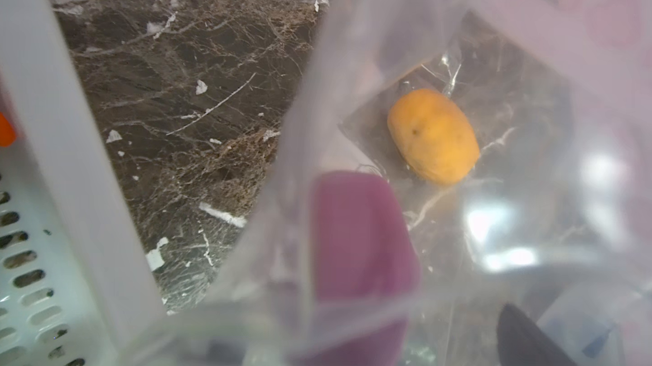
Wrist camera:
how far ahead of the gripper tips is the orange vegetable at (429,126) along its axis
6.5 inches
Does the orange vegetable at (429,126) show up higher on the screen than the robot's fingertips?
yes
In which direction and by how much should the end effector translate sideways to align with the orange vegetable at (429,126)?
right 2.1 inches
